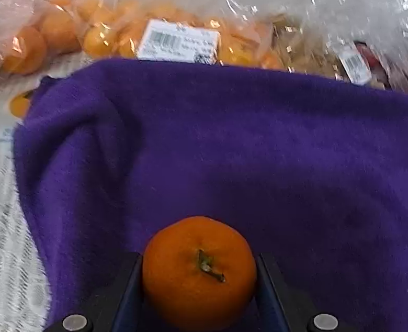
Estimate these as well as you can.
farther of point (x=46, y=94) and the label at (x=178, y=40): label at (x=178, y=40)
deeper of point (x=405, y=276) and point (x=377, y=4): point (x=377, y=4)
true distance point (x=405, y=276) to the label at (x=178, y=40) (centimeters): 22.8
point (x=46, y=94)–point (x=290, y=298) distance (centimeters): 15.5
farther object (point (x=290, y=298) | point (x=23, y=59)): point (x=23, y=59)
point (x=366, y=21) depth from viewpoint (centimeters): 25.9
point (x=179, y=34) distance to camera (centimeters): 23.5
